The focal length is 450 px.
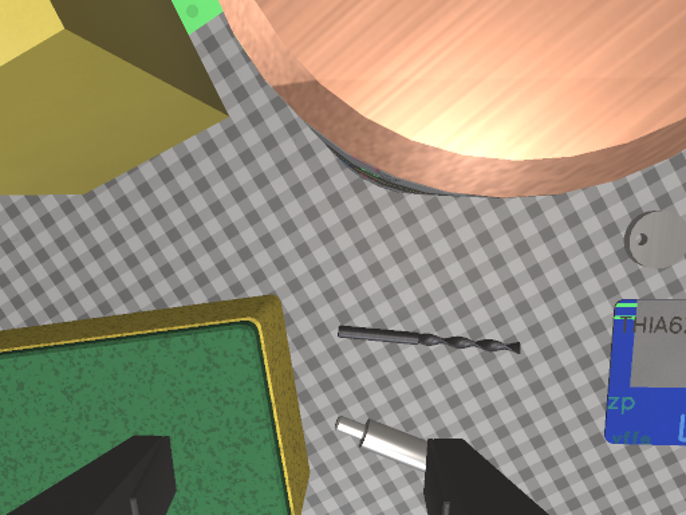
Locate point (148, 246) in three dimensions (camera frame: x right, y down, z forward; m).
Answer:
(-0.072, -0.004, 0.166)

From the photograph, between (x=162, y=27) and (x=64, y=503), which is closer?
(x=64, y=503)

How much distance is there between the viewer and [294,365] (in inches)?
6.68

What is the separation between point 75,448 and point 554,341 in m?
0.160

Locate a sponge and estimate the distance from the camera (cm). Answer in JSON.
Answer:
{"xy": [160, 388], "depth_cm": 13.0}

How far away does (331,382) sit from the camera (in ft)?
0.557

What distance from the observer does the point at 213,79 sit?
15.7 centimetres

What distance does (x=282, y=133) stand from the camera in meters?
0.158

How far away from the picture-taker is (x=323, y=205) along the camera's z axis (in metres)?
0.160

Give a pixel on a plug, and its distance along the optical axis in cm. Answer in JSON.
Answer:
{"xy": [386, 441], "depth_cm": 16.1}

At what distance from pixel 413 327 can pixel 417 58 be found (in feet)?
0.417

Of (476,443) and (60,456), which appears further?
(476,443)

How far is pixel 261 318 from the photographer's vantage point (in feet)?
0.453

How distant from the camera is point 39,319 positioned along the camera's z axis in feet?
0.568

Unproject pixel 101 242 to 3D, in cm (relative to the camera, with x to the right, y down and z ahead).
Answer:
(-8.9, -0.6, 16.7)

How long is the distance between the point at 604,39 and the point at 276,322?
0.413ft

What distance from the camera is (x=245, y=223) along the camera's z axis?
16.3 cm

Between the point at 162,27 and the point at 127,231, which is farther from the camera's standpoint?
the point at 127,231

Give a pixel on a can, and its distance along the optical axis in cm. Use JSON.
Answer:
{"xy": [478, 87], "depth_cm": 4.8}

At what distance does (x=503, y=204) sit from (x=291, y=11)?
0.125m
